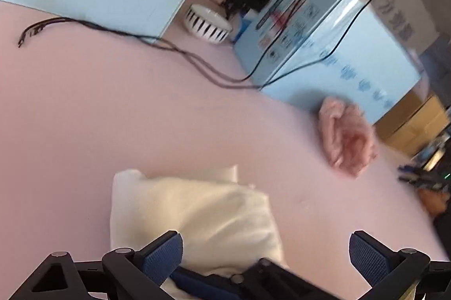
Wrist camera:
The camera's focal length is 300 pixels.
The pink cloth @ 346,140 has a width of 0.116 meters.
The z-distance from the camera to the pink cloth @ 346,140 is 0.587 meters.
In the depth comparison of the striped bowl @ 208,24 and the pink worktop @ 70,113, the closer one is the pink worktop.
